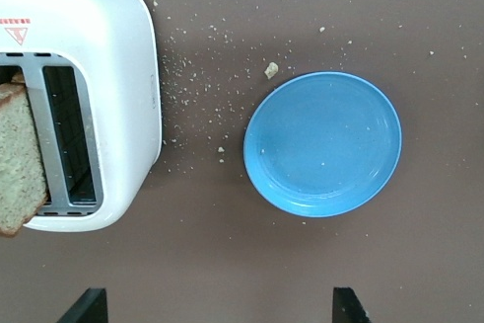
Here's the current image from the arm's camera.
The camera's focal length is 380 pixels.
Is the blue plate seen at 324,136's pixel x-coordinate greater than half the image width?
yes

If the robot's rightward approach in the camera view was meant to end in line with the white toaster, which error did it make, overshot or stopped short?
overshot

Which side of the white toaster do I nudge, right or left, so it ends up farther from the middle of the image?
right

